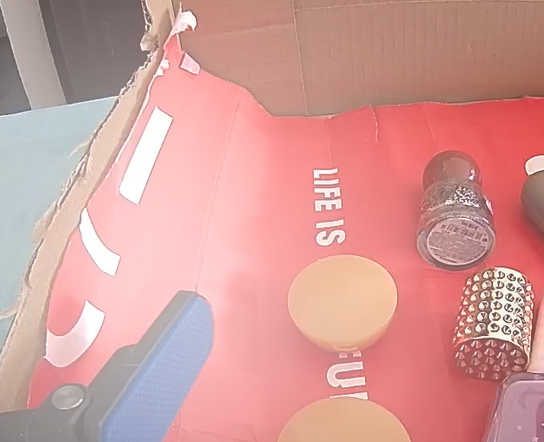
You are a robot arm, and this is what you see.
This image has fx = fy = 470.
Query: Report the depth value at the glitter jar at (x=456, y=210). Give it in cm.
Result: approximately 16.3 cm
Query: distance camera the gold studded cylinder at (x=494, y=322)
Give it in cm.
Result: approximately 12.8 cm
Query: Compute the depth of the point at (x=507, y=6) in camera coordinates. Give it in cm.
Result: approximately 22.3 cm
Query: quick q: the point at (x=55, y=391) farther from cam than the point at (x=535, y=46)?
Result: no
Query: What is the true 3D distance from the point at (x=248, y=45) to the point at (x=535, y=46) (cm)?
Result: approximately 17.3 cm
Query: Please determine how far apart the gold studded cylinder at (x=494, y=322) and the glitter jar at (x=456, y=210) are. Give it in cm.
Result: approximately 5.0 cm
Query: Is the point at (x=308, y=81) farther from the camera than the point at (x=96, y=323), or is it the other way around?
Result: the point at (x=308, y=81)
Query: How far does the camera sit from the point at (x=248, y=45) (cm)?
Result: approximately 25.4 cm
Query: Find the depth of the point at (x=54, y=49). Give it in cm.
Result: approximately 116.5 cm
